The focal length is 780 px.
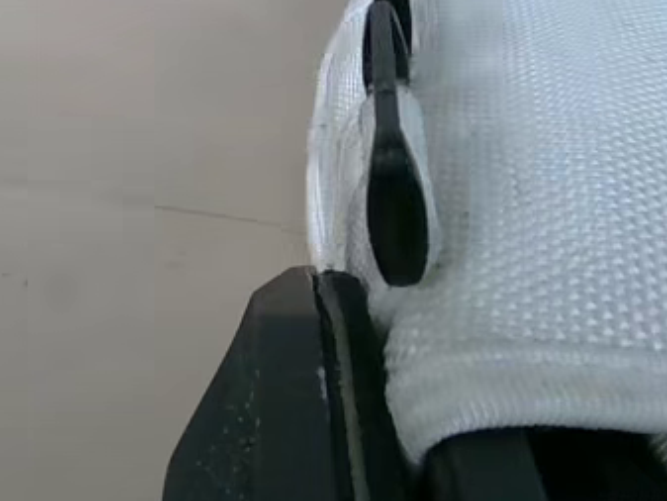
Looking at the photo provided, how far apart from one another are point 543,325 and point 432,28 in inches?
2.23

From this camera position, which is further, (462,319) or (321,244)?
(321,244)

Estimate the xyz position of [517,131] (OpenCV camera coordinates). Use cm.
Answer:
(2.0, -1.3, 8.4)

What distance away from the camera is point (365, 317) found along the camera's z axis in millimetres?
68

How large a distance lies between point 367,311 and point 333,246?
0.014 meters

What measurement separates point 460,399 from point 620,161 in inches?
1.39

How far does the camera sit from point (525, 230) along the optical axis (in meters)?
0.073

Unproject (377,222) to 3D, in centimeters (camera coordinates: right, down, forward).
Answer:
(0.4, -0.2, 7.0)

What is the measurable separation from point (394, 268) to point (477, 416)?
15 millimetres

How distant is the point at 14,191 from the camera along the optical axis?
123 mm

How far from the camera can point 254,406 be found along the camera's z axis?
0.200 feet

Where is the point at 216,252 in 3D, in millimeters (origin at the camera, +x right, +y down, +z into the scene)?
(-17, 0, 112)

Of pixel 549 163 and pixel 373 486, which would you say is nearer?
pixel 373 486

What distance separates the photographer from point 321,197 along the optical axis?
101 mm

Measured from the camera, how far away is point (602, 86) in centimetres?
9.5

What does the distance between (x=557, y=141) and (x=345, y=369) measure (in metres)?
0.037

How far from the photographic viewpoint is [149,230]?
116 millimetres

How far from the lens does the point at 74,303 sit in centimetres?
10.8

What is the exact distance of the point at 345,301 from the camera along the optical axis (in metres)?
0.068

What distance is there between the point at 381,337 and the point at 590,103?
1.69 inches
